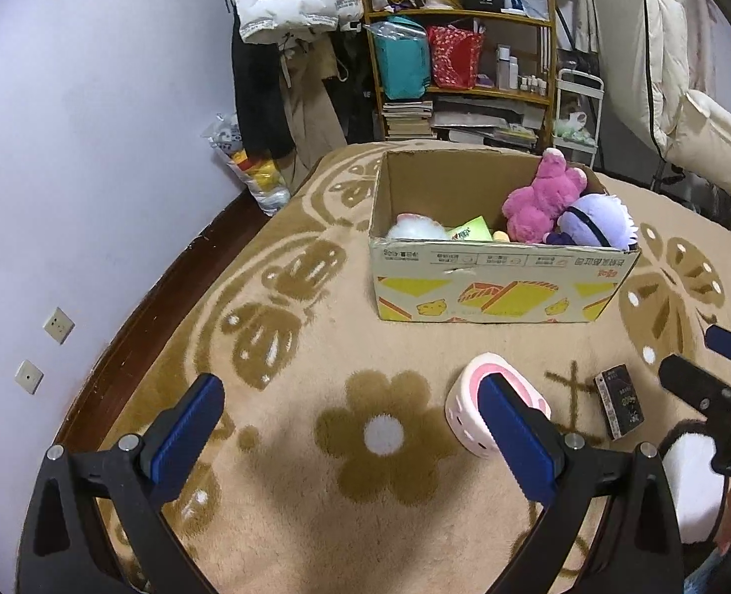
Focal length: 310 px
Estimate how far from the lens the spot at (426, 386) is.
26.0 cm
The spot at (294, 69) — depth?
84.2 cm
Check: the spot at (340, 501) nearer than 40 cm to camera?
yes
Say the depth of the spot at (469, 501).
18.9 cm
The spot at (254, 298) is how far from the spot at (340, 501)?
24.5 cm
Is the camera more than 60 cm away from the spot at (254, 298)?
no
